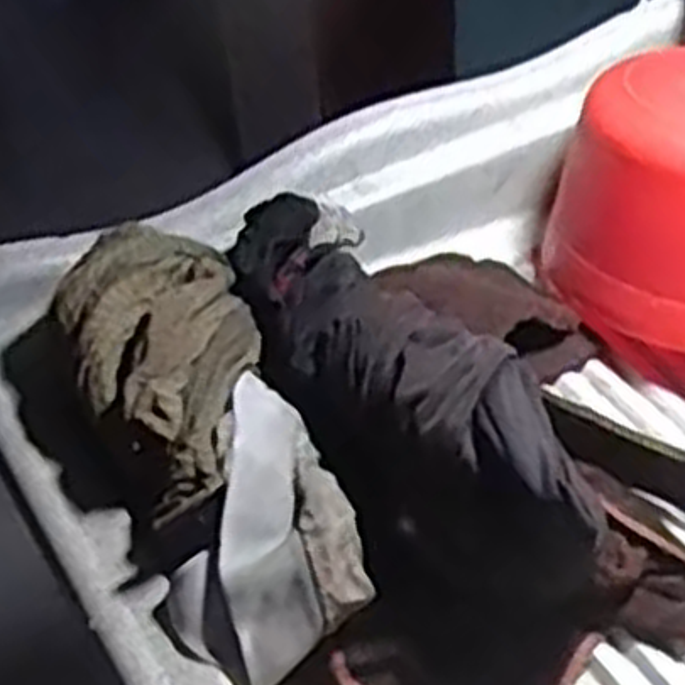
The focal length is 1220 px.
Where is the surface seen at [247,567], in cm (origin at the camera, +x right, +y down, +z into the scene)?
(-3.6, 8.5, 46.0)

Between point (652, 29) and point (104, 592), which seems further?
point (652, 29)

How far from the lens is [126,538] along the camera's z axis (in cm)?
49.8

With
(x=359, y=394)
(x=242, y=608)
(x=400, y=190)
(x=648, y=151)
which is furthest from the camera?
(x=400, y=190)

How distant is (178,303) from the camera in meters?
0.549

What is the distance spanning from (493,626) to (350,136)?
0.291 m

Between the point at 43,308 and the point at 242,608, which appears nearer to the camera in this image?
the point at 242,608

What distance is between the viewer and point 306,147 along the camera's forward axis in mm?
652

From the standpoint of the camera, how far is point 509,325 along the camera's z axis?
591mm

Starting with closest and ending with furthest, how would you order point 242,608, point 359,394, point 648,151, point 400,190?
point 242,608 → point 359,394 → point 648,151 → point 400,190

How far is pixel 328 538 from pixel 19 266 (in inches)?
9.04

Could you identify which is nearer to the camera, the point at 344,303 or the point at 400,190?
the point at 344,303

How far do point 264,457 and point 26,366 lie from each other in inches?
6.06

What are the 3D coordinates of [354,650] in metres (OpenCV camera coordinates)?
(0.004, 0.120, 0.469)

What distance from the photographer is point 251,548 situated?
466 mm

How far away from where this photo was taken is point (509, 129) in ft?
2.282

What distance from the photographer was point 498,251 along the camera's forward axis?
70.7cm

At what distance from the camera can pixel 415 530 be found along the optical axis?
0.464 m

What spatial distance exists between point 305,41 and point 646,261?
1.201 m

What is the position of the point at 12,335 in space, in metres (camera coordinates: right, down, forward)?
(-0.158, -0.003, 0.597)

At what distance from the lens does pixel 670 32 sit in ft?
2.343

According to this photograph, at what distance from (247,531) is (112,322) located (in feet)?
0.418

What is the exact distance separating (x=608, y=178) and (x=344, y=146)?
0.465ft
